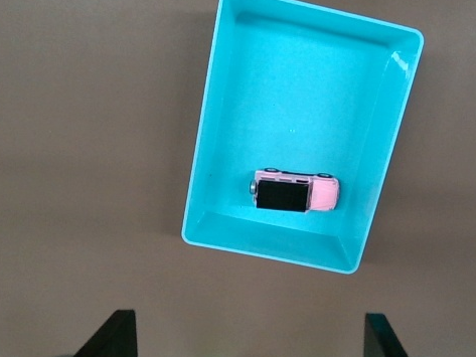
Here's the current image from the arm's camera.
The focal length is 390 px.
Measured from the camera, the cyan bin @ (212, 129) is 0.53 m away.
Pointing the fingers straight at the cyan bin calls for a shift of 0.08 m left and 0.09 m up.
The straight-line distance between the gripper tips and the pink jeep toy is 0.38 m.
